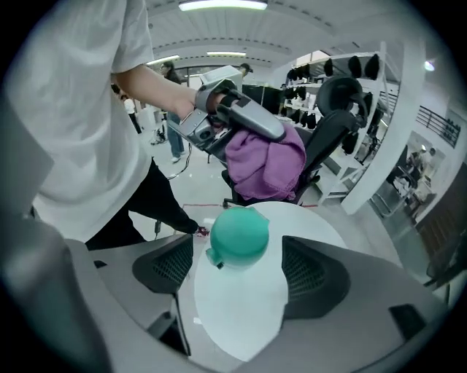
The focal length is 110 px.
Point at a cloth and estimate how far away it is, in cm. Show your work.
Location: (253, 153)
Edge pixels: (228, 170), (305, 158)
Apparent size = sqrt((305 - 228)^2 + (170 - 158)^2) = 78 px
Actual size: about 10.8 cm
Distance = focal length * actual size / apparent size = 110 * 10.8 / 78 = 15.2 cm
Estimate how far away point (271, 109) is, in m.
1.84
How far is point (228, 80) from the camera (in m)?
0.14
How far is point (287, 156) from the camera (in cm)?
13.1
